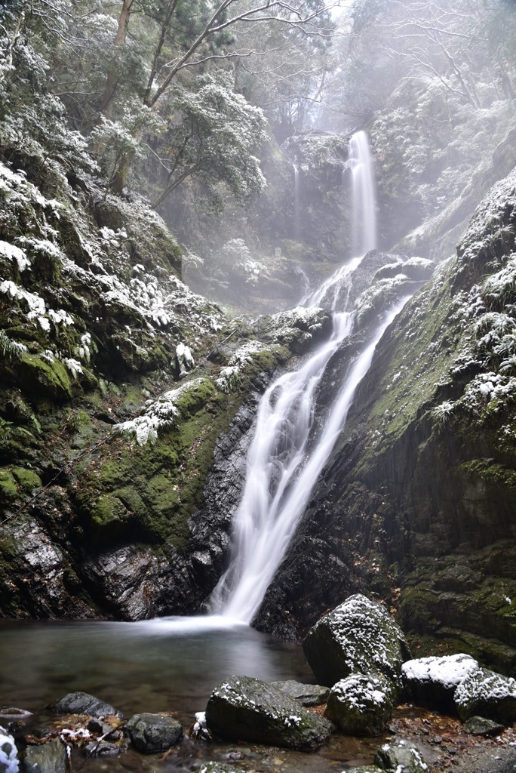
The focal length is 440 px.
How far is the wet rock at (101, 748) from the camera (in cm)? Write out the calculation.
Edges: (82, 749), (120, 748)
Actual size ≈ 27.4 cm
Size in pixels = sqrt((120 - 82)^2 + (749 - 748)^2) = 38 px
Distance from the camera = focal length * actual size / size in pixels = 440 * 27.4 / 38 = 317.3 cm
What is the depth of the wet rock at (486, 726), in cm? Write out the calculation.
Edges: (463, 723), (503, 730)
Actual size ≈ 34.1 cm
Size in pixels = sqrt((503 - 463)^2 + (730 - 723)^2) = 41 px
Distance from the camera = focal length * actual size / size in pixels = 440 * 34.1 / 41 = 366.0 cm
